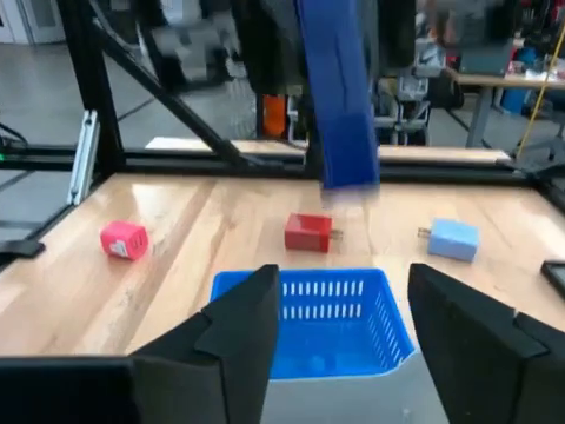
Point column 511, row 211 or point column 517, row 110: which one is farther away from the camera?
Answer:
Looks like point column 517, row 110.
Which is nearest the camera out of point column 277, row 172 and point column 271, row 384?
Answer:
point column 271, row 384
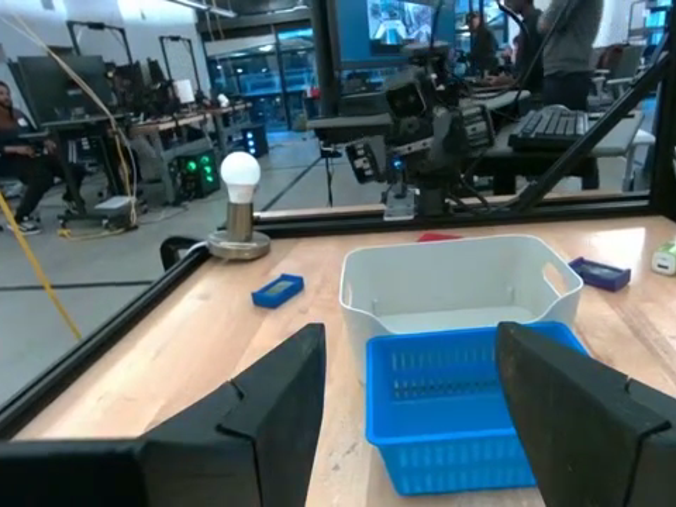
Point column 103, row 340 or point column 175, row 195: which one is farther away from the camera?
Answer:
Looks like point column 175, row 195.
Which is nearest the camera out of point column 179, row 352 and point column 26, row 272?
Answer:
point column 179, row 352
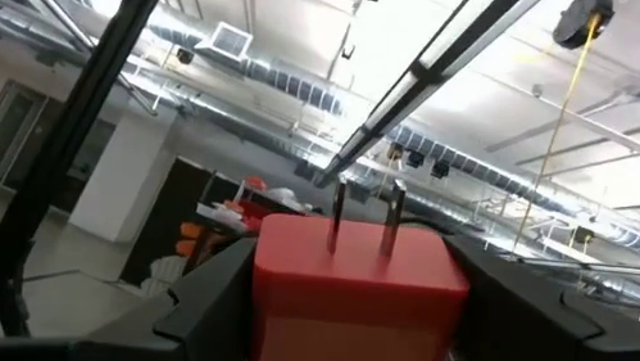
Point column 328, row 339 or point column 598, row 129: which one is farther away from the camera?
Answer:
Looks like point column 598, row 129.
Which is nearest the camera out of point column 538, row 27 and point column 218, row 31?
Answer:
point column 538, row 27
